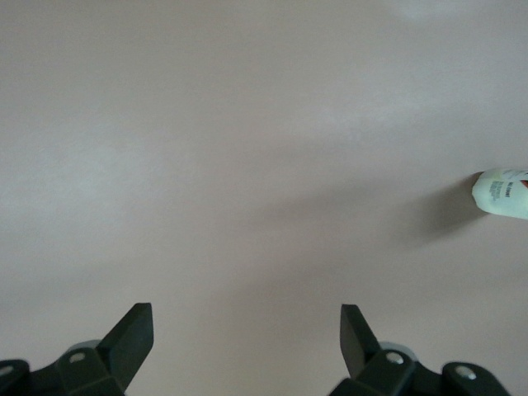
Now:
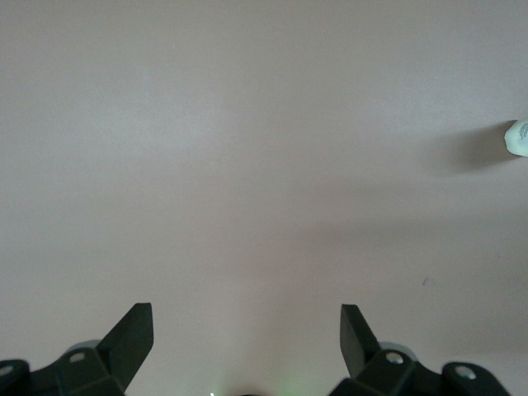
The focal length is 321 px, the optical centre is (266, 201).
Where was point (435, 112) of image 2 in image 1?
[390, 178]
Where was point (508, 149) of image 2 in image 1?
[479, 206]
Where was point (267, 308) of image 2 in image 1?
out of view
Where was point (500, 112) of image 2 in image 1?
[462, 166]
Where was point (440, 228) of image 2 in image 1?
[417, 309]
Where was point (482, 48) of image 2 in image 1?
[431, 96]
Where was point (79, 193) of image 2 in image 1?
out of view
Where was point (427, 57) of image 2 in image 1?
[371, 114]
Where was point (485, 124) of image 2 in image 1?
[448, 182]
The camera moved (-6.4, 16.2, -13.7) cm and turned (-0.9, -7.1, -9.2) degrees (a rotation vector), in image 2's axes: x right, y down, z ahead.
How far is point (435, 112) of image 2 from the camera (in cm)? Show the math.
Same point in image 1: (390, 178)
Lens distortion: small
With the camera's turn undone = (390, 178) rotated by (0.9, 7.1, 9.2) degrees = (441, 196)
Parallax in y = 196 - 112 = 84 px
Pixels from centre = 196 - 201 = -5 px
Depth = (focal length · move down - pixels from centre · move ahead) / parallax = (321 · 16.2 - (-5) · (-13.7)) / 84 = (5200.2 - 68.5) / 84 = 5131.7 / 84 = 61.1 cm
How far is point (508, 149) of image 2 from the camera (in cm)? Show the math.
Same point in image 1: (479, 206)
Lens distortion: small
With the camera's turn undone = (479, 206) rotated by (0.9, 7.1, 9.2) degrees = (538, 242)
Parallax in y = 242 - 149 = 93 px
Pixels from centre = 242 - 201 = 41 px
Depth = (focal length · move down - pixels from centre · move ahead) / parallax = (321 · 16.2 - 41 · (-13.7)) / 93 = (5200.2 - (-561.7)) / 93 = 5761.9 / 93 = 62.0 cm
